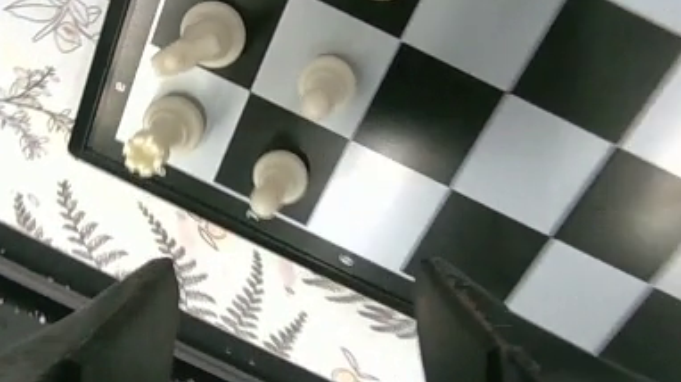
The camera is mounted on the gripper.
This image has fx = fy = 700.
### Going from the cream-white pawn at pixel column 278, row 172 to the board at pixel column 603, row 115, what are the camera-frame left/right, up/down and forward/back distances?
A: left by 3.4 inches, up by 0.6 inches, back by 0.7 inches B: right by 3.4 inches, up by 0.6 inches, back by 0.7 inches
B

### With the gripper camera view in mind, would the cream-white pawn at pixel column 278, row 172 be wider than 1.2 inches?
A: Yes B: No
B

